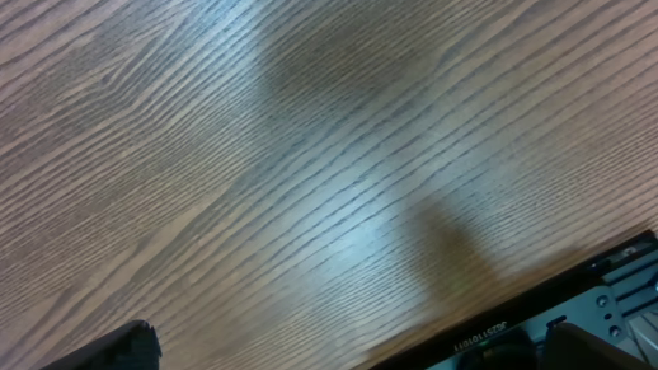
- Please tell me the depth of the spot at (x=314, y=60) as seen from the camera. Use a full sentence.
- Relative to the camera, the spot at (x=314, y=60) sits at a depth of 0.236 metres.
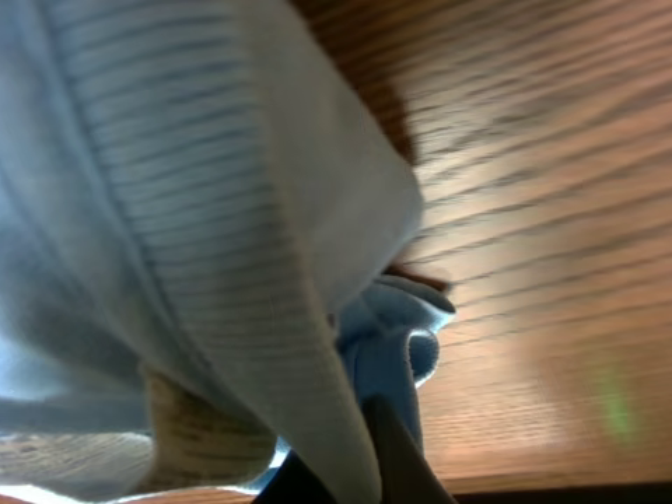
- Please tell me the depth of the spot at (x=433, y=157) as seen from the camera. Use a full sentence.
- Relative to the camera, the spot at (x=433, y=157) sits at a depth of 0.103 metres.
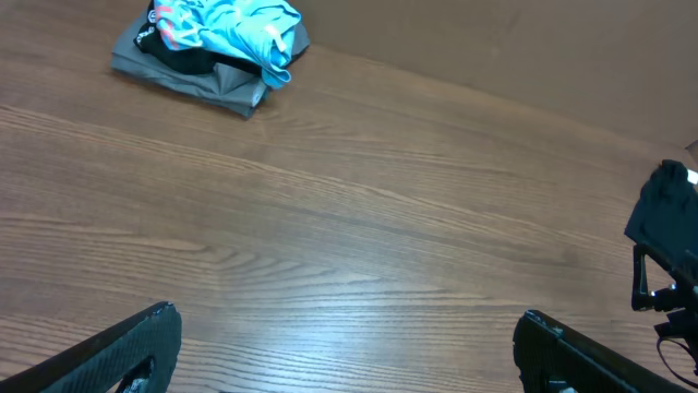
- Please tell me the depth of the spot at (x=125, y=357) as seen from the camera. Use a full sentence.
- Relative to the camera, the spot at (x=125, y=357) sits at a depth of 0.073 metres.
